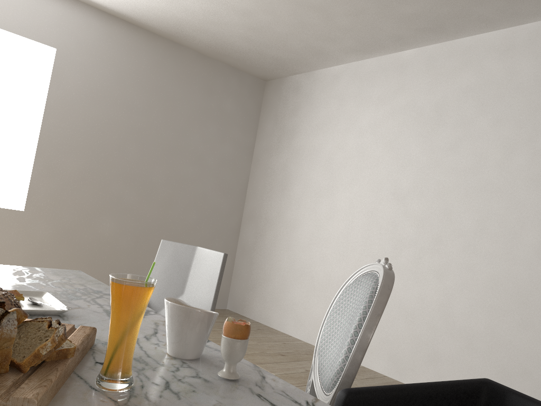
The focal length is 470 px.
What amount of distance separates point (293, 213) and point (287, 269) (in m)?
0.50

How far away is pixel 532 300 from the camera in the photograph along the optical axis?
261 cm

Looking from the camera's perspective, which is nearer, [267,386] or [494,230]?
[267,386]

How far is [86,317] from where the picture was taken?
109 centimetres

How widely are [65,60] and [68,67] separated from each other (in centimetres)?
6

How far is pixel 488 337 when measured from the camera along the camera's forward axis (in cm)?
276

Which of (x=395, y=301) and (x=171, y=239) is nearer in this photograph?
(x=395, y=301)

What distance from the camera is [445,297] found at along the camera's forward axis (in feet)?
9.85

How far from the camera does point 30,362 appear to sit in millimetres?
622

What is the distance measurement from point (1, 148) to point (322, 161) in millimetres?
2618

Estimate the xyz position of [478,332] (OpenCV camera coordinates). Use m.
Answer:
(1.25, 0.77, 2.81)

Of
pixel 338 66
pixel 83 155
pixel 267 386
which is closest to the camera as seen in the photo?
pixel 267 386

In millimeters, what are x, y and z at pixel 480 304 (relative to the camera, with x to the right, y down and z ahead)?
(1265, 613, 2823)

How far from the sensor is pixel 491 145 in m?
2.94

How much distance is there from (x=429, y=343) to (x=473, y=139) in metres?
1.35

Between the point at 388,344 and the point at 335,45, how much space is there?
2289 millimetres

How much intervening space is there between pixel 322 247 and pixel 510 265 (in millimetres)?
1508

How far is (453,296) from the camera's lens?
2.96 meters

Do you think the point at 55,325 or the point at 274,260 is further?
the point at 274,260

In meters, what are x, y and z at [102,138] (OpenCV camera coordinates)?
(-1.38, -0.53, 3.84)

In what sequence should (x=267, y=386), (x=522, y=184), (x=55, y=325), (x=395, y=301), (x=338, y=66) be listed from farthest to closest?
1. (x=338, y=66)
2. (x=395, y=301)
3. (x=522, y=184)
4. (x=267, y=386)
5. (x=55, y=325)

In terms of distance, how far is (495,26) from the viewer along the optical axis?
9.80 feet

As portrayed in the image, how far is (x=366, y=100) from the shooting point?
379 centimetres
